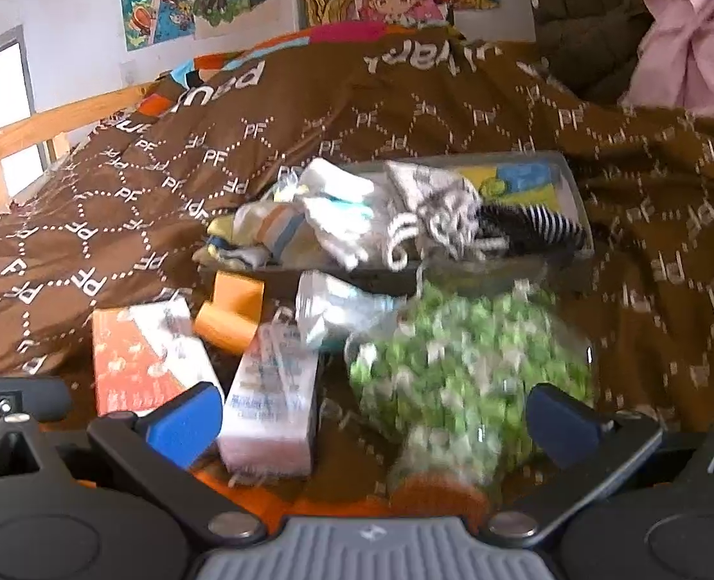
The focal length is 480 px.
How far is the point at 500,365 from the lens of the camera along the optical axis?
23.5cm

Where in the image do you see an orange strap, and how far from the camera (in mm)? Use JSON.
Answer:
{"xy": [227, 318], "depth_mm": 313}

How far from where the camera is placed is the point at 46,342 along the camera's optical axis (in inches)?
13.84

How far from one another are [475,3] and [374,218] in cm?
94.3

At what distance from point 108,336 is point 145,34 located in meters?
1.250

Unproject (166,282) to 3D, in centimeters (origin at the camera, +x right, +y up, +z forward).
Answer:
(-19.3, 0.7, 45.6)

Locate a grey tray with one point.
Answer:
[572, 191]

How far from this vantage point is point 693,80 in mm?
395

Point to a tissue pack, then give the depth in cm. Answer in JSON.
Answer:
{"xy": [342, 306], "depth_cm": 29.9}

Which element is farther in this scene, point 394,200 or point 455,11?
point 455,11

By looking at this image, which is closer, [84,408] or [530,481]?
[530,481]

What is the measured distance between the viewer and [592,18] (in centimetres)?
65.8

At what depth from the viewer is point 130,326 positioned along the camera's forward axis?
0.313 metres

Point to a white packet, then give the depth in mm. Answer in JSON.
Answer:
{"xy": [272, 397], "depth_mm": 276}

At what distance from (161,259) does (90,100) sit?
0.621 meters

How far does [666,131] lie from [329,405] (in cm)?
41.0

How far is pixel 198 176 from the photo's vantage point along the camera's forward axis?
635 mm

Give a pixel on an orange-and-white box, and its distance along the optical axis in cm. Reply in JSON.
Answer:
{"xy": [143, 358], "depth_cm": 28.4}

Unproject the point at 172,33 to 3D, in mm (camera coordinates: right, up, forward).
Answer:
(-538, 730, 1153)

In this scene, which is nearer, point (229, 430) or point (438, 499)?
point (438, 499)

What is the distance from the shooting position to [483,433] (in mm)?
211

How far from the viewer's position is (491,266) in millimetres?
295
